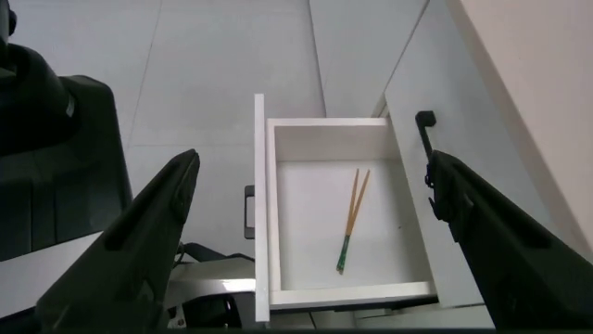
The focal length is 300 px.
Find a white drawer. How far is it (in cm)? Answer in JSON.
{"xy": [311, 149], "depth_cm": 65.0}
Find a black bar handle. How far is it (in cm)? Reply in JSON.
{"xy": [424, 116], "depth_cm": 40.1}
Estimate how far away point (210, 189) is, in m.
1.034
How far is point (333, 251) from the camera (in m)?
0.595
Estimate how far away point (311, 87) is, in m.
1.209
